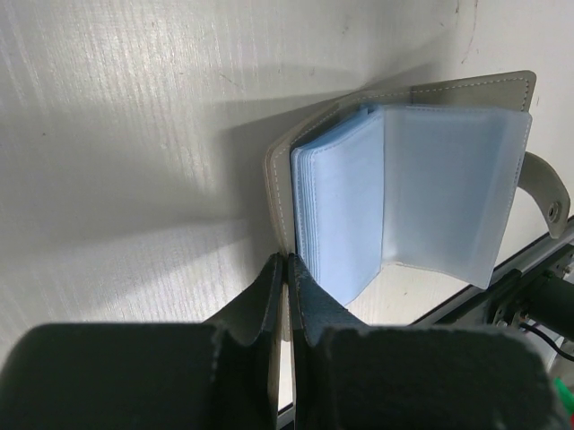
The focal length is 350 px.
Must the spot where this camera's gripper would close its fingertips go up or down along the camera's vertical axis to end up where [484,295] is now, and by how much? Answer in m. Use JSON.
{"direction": "down", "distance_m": 0.058}

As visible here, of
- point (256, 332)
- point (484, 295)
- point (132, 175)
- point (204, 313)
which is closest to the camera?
point (256, 332)

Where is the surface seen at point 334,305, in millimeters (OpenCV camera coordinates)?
(13, 21, 90)

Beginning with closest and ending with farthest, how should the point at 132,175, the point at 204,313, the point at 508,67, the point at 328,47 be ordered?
1. the point at 132,175
2. the point at 328,47
3. the point at 204,313
4. the point at 508,67

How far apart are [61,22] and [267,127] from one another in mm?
75

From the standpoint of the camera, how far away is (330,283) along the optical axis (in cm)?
16.4

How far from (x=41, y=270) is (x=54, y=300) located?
13 millimetres

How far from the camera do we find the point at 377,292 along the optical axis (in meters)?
0.249

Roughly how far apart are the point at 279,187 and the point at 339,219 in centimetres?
3.4

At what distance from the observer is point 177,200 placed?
0.137 m

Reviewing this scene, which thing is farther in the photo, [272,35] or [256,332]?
[272,35]

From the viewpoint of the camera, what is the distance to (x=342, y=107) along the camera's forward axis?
15.5cm

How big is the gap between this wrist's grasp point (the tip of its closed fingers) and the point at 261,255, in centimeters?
2.6

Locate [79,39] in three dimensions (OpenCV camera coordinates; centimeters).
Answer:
(-5.9, -5.3, 10.0)

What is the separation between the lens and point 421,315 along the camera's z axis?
12.17 inches

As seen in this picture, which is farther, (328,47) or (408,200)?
(408,200)

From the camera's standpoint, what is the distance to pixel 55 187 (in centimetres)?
11.2

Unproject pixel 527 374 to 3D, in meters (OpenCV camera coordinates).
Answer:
(0.021, 0.013, 0.030)

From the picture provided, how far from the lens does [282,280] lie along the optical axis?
0.114 m

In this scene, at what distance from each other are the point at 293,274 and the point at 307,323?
0.040m

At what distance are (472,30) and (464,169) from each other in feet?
0.305

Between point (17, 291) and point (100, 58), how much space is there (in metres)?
0.082

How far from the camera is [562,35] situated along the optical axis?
9.86 inches

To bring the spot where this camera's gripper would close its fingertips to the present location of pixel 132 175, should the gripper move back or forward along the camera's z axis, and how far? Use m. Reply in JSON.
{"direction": "back", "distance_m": 0.026}

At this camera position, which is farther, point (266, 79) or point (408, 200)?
point (408, 200)

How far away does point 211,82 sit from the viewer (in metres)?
0.126

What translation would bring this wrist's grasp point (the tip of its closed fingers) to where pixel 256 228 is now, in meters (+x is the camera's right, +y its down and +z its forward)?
(-0.011, -0.015, 0.016)
